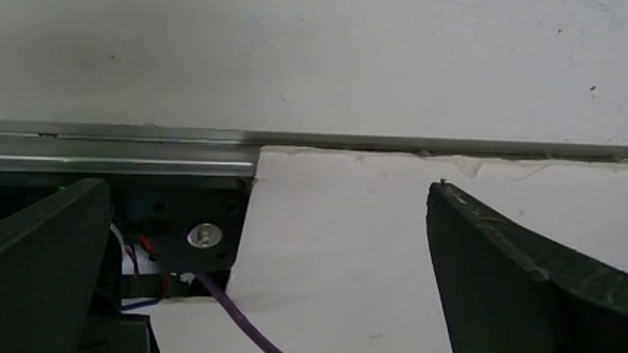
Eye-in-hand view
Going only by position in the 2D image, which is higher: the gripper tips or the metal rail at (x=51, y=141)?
the metal rail at (x=51, y=141)
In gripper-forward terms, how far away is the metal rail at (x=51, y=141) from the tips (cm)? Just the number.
9.5
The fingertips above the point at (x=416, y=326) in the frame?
yes
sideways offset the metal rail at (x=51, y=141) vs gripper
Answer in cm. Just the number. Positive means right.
-11.3
